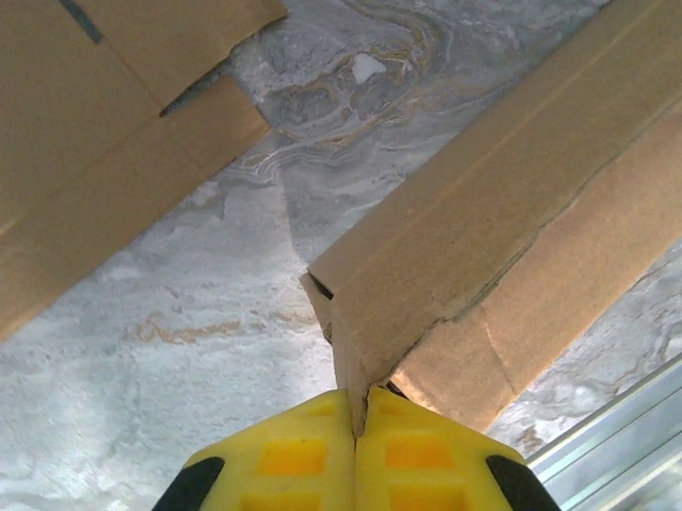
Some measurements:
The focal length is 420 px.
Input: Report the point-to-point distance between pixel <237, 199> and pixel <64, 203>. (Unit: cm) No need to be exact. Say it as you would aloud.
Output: ten centimetres
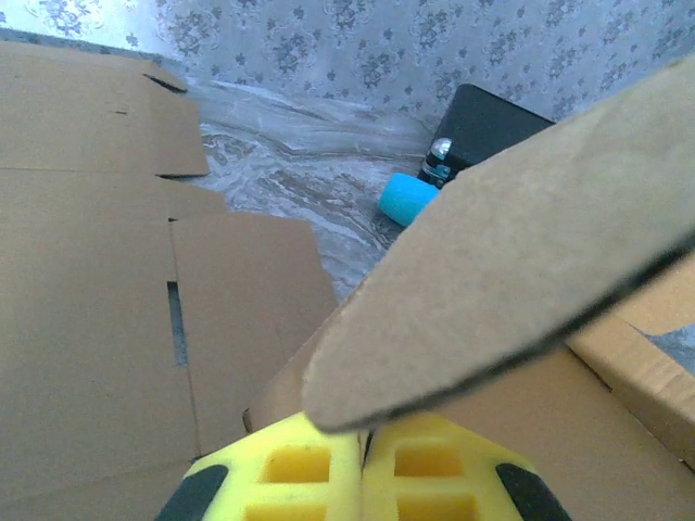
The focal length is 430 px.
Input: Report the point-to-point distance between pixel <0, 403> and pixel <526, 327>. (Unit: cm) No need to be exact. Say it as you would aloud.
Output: twenty-five centimetres
